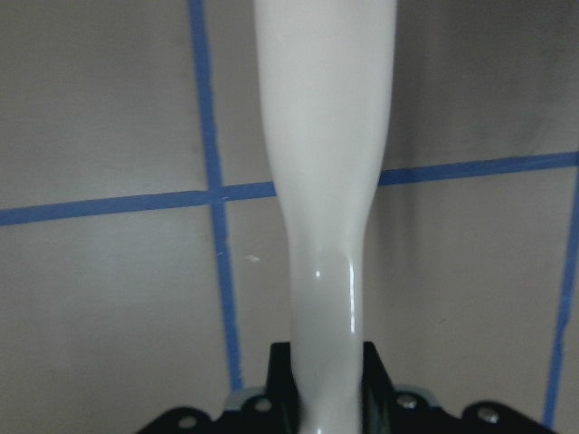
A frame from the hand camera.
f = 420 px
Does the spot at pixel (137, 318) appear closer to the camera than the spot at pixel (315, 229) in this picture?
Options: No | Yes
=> No
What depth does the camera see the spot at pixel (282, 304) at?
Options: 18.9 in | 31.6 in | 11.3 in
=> 11.3 in
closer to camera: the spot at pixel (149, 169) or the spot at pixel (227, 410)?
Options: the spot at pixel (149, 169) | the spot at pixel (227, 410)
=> the spot at pixel (227, 410)
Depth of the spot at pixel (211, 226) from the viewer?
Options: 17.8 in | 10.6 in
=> 10.6 in
